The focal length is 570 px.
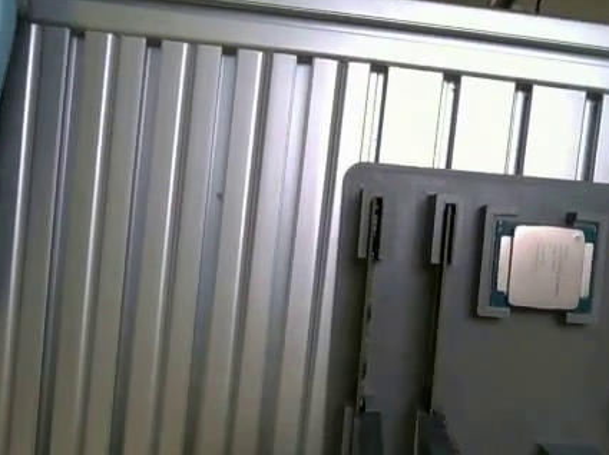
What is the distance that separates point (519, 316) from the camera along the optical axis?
11.59 inches

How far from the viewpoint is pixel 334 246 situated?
12.15 inches

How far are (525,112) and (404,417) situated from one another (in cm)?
18.1

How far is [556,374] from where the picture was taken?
29.2 cm

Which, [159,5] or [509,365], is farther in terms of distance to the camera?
[159,5]

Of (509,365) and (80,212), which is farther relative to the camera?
(80,212)

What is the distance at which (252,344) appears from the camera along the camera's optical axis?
0.309m

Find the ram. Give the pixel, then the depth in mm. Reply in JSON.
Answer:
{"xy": [436, 331], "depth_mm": 293}

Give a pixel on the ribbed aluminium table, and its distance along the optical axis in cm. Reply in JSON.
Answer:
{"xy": [184, 274], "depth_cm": 31.3}

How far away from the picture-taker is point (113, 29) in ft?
1.049

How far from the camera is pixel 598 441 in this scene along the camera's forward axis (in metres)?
0.290

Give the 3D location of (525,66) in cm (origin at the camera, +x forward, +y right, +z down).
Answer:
(30.7, 12.2, -8.9)

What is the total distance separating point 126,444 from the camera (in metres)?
0.310

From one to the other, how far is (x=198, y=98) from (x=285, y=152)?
0.055 metres

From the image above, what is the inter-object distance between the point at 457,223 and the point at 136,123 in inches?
7.07

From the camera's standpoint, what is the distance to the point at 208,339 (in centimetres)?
31.1

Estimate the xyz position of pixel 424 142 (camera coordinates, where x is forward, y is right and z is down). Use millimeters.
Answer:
(308, 66, -46)

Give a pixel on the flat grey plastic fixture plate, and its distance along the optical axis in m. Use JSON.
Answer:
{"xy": [539, 388], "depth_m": 0.293}

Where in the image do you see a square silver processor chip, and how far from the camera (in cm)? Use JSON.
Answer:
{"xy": [542, 268], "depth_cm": 28.2}

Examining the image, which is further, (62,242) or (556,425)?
(62,242)

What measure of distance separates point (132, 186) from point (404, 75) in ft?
0.526
